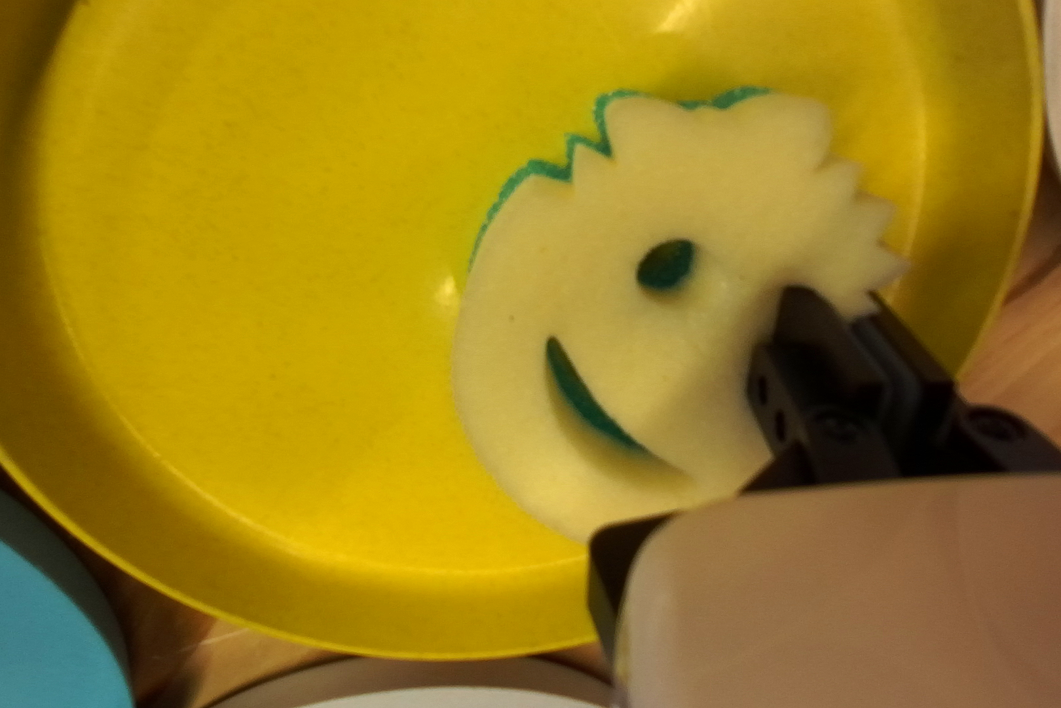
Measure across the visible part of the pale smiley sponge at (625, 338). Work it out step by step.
True size ≈ 10.4 cm
Edges: (513, 499), (795, 96)
Size in pixels = √((795 − 513)² + (499 − 96)²) = 492 px
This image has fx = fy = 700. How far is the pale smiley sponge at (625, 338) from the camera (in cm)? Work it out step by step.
Distance = focal length × true size / size in pixels = 700 × 10.4 / 492 = 14.8 cm
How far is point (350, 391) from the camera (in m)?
0.191
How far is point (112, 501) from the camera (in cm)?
18.3
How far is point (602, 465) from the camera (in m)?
0.162
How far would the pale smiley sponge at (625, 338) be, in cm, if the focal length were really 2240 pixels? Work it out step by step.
Distance = focal length × true size / size in pixels = 2240 × 10.4 / 492 = 47.3 cm
